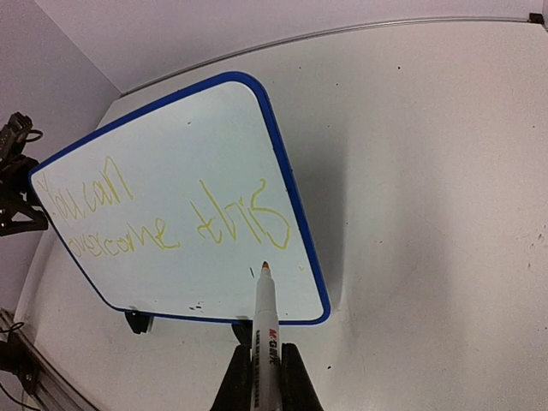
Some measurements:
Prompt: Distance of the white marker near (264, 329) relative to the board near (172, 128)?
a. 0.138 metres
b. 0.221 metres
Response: a.

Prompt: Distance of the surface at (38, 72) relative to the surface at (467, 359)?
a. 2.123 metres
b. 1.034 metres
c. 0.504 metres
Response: b.

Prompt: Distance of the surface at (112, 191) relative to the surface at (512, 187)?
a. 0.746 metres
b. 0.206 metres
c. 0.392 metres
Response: c.

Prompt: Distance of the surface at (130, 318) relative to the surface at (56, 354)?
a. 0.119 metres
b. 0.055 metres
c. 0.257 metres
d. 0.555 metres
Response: c.

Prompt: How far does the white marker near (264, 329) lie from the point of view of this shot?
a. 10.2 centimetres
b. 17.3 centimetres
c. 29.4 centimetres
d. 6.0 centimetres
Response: a.

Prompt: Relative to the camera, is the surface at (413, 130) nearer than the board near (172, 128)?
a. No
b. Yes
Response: a.

